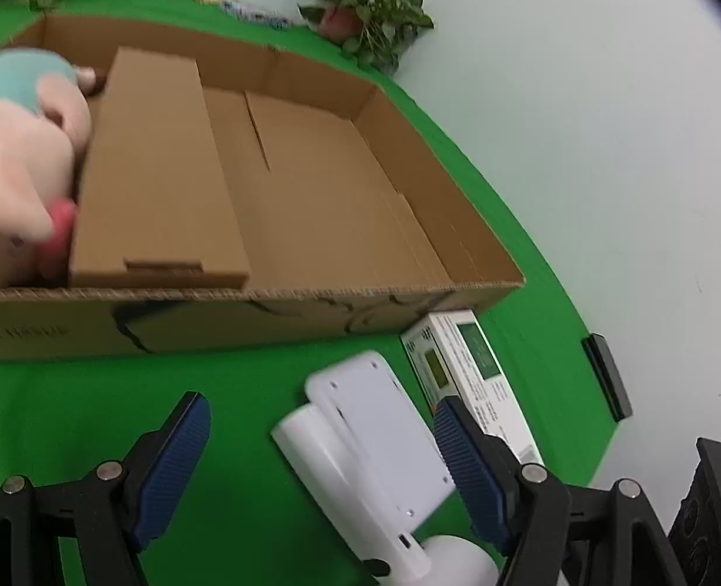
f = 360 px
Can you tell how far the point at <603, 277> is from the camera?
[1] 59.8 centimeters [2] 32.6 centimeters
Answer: 1
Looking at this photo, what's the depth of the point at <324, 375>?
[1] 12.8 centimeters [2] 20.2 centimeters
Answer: 2
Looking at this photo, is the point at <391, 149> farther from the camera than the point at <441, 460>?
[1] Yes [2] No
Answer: 1
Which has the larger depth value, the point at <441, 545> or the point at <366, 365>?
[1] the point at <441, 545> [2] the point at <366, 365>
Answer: 2
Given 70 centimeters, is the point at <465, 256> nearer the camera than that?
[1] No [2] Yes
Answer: 2
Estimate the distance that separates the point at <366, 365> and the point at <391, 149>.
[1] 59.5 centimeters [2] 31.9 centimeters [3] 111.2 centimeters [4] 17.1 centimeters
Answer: 2
